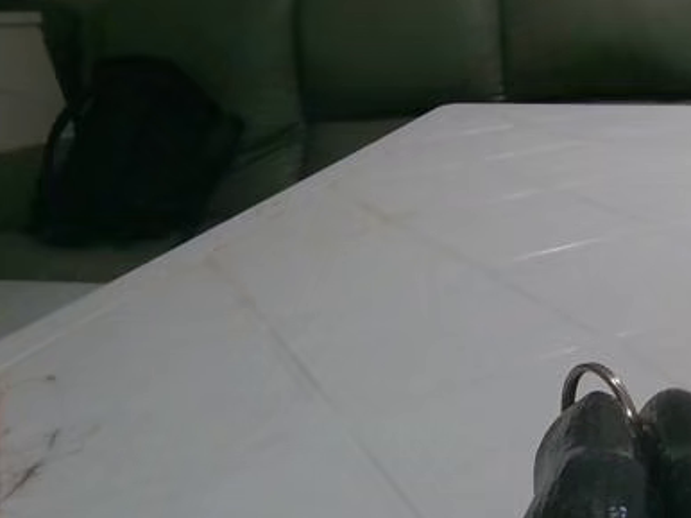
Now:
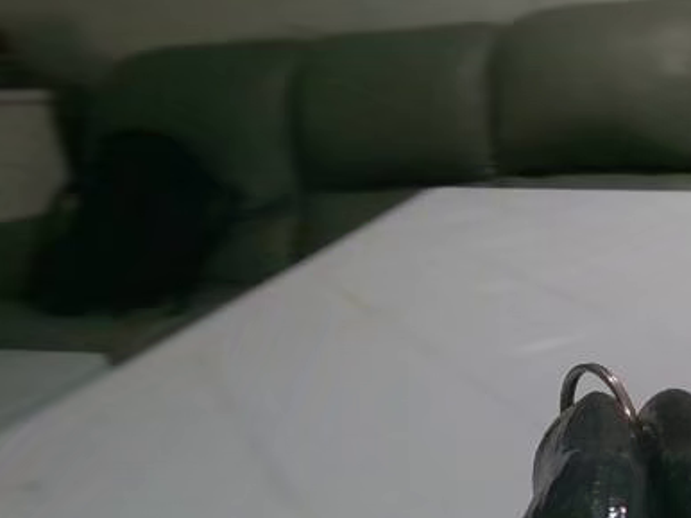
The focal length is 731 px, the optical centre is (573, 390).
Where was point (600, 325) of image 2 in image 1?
[628, 228]
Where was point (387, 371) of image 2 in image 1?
[409, 273]
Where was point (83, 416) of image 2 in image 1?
[98, 317]
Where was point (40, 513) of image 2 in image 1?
[61, 404]
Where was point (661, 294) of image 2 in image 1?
[690, 200]
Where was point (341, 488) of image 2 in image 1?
[368, 379]
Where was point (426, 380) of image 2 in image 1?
[450, 281]
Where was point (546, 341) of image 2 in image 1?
[573, 243]
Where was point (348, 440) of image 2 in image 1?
[372, 335]
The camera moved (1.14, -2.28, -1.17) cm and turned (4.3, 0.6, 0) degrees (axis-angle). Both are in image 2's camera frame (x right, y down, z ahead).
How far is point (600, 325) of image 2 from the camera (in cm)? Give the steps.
In image 1: (628, 228)
Lens distortion: small
Without the rotation = (628, 228) rotated by (-4.3, -0.6, 0) degrees = (620, 285)
Disparity in y = 285 - 325 = -40 px
Pixels from centre = 285 - 390 = -105 px
Depth = (focal length · move down - pixels from centre · move ahead) / disparity = (731 · (-2.28) - (-105) · (-1.17)) / (-40) = (-1666.68 - 122.85) / (-40) = -1789.53 / (-40) = 44.7 cm
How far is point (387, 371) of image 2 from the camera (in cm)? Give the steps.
In image 1: (409, 273)
Lens distortion: small
Without the rotation = (409, 273) rotated by (-4.3, -0.6, 0) degrees = (402, 328)
Disparity in y = 328 - 371 = -43 px
Pixels from centre = 328 - 390 = -62 px
Depth = (focal length · move down - pixels from centre · move ahead) / disparity = (731 · (-2.28) - (-62) · (-1.17)) / (-43) = (-1666.68 - 72.54) / (-43) = -1739.22 / (-43) = 40.4 cm
